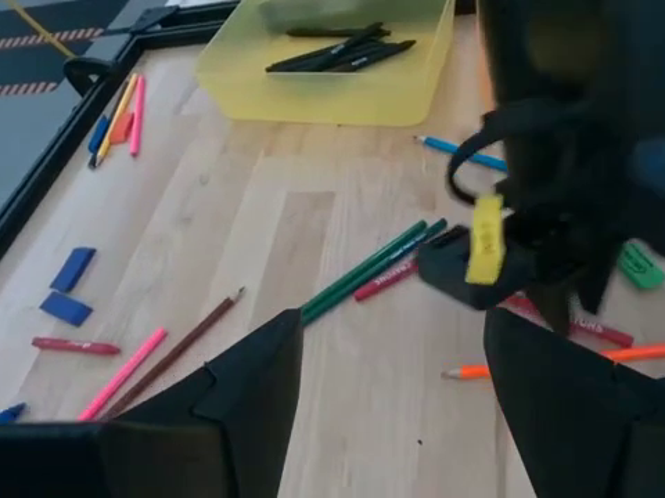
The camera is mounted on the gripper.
**Question:** Would the fingertips end up short of the blue pencil at (432, 144) if the gripper moved forward exactly 8.6 inches? True or false?
**Answer:** true

**Question:** Find the blue pencil at (432, 144) in the image. Is the red crayon at (61, 345) to the right or left of it?
**Answer:** left

**Question:** which way does the blue pencil at (432, 144) move in the image to get to the red crayon at (61, 345), up or down?
**Answer:** down

